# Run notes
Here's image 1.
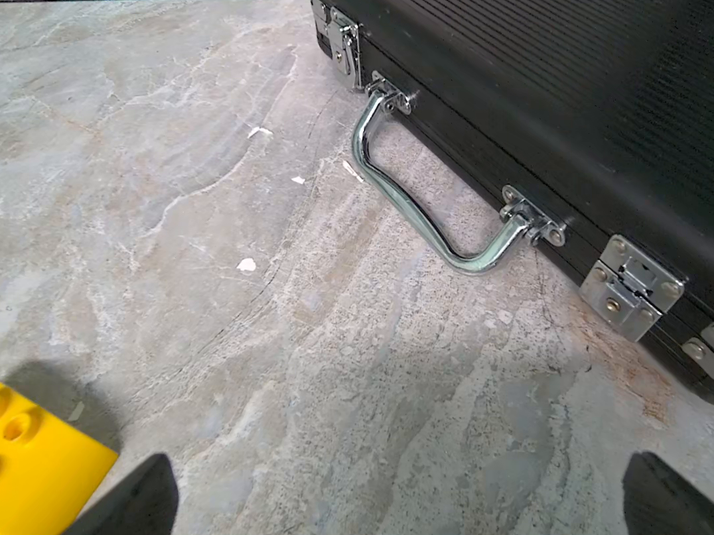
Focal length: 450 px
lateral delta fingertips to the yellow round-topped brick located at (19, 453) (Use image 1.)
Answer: 0.128 m left
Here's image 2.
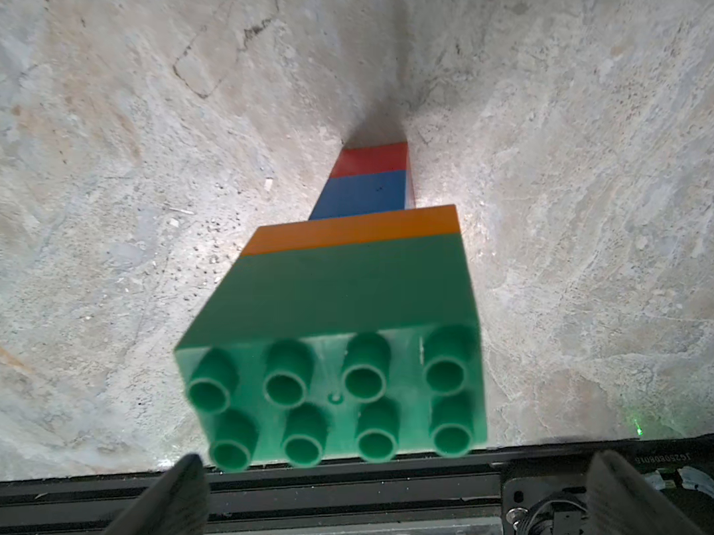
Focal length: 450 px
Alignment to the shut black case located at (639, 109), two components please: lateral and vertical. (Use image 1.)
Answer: 0.104 m right / 0.044 m up
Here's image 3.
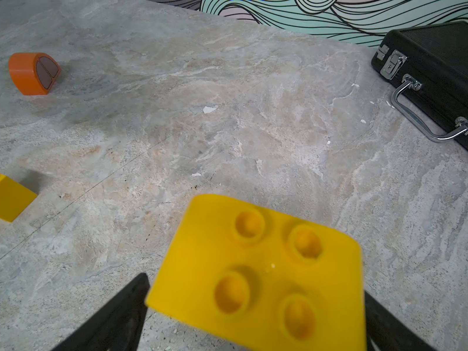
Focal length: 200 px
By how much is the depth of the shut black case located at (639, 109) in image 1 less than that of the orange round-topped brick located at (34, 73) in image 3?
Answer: 0.092 m
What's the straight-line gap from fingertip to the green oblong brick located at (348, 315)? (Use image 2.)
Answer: approximately 0.035 m
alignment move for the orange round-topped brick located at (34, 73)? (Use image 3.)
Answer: 0.298 m left / 0.081 m up
